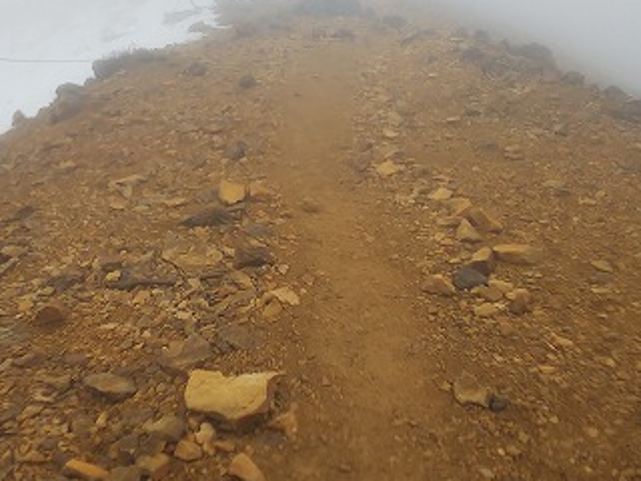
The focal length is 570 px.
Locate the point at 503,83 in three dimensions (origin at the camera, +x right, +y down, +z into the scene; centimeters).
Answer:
(468, -408, 1473)

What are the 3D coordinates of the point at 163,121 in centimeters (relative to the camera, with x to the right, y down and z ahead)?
(-341, -260, 1216)

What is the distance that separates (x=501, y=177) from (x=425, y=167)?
1325 mm

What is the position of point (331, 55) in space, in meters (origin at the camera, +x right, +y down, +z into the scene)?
(0.33, -6.11, 18.55)

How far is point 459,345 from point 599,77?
25023 mm

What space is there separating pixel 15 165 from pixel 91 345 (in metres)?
6.00

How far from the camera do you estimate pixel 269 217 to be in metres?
8.57

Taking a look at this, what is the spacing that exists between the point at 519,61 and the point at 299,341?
45.8 feet

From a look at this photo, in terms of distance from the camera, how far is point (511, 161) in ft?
35.2

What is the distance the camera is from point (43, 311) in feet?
20.6

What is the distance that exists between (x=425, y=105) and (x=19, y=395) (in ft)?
35.8

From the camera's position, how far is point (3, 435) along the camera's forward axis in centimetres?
491

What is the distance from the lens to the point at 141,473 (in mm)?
4630

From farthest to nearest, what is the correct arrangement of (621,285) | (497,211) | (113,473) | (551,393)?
(497,211) > (621,285) > (551,393) > (113,473)

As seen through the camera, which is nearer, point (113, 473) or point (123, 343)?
point (113, 473)

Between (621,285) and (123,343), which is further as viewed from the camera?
(621,285)

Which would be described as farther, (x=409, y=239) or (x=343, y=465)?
(x=409, y=239)

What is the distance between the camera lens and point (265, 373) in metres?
5.60

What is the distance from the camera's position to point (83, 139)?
37.5 feet

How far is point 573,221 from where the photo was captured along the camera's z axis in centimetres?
875

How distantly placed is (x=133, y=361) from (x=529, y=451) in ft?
12.5

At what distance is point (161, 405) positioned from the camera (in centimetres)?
529

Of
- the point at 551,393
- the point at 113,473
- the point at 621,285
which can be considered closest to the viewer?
the point at 113,473
